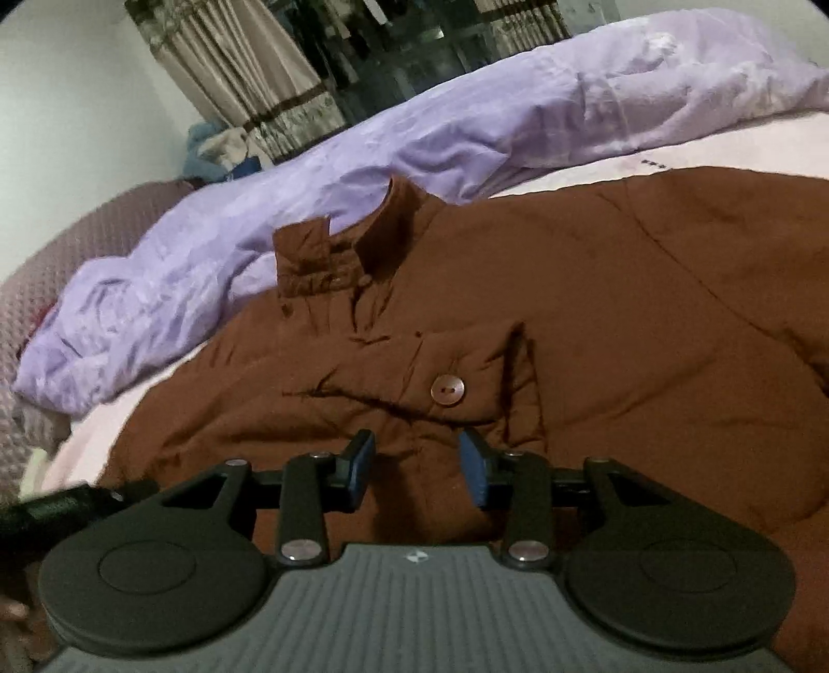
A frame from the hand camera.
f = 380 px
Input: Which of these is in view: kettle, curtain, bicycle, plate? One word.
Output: Curtain
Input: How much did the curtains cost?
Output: Can't tell from the photo
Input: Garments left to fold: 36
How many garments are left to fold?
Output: 36 garments
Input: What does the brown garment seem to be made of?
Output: Woven fabric
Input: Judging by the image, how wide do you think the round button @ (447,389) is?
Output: 16 millimeters
